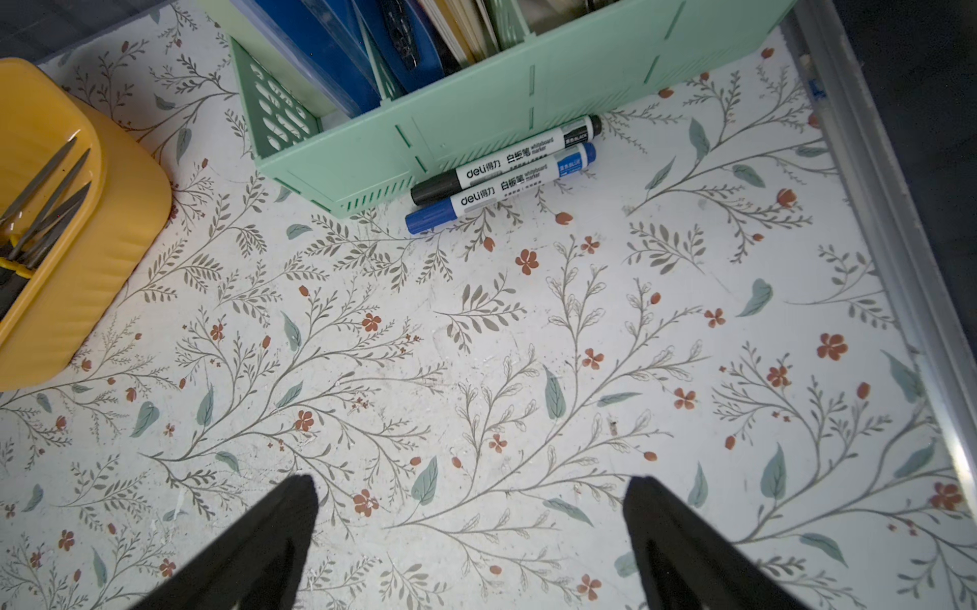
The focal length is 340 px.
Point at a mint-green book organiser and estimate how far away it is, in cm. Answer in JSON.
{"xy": [575, 70], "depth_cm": 20.1}
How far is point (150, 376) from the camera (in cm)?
30.1
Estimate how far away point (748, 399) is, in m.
0.226
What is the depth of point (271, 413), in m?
0.279
